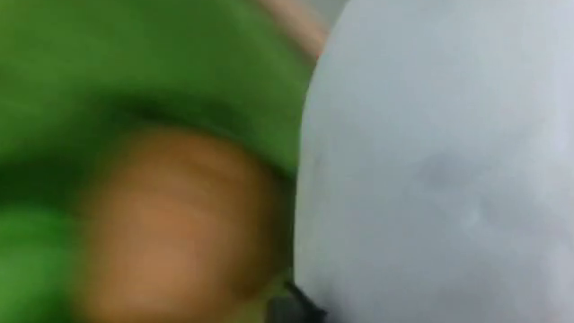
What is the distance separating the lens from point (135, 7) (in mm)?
276

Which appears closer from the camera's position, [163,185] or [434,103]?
[434,103]

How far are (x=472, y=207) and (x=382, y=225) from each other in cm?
1.1

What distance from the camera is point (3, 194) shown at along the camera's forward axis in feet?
0.929

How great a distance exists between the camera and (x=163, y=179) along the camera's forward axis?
0.265m

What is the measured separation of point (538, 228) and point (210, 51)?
197 mm

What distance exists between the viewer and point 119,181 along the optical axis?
267 millimetres

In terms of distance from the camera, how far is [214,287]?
0.251m

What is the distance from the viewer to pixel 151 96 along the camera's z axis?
0.292 m

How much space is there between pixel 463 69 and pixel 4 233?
0.206 m

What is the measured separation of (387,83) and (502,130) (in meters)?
0.015

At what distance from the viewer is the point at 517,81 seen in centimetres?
9.8

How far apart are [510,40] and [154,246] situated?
173 mm

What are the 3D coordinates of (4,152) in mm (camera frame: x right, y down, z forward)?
(-102, -3, 283)

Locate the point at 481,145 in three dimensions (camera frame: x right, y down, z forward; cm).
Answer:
(2.2, -0.2, 9.6)

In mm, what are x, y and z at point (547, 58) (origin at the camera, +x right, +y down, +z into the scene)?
(30, -12, 99)

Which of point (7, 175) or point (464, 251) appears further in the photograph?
point (7, 175)

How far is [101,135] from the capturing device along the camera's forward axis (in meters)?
0.297

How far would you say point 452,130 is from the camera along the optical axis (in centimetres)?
9.7

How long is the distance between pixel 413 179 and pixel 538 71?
0.73 inches
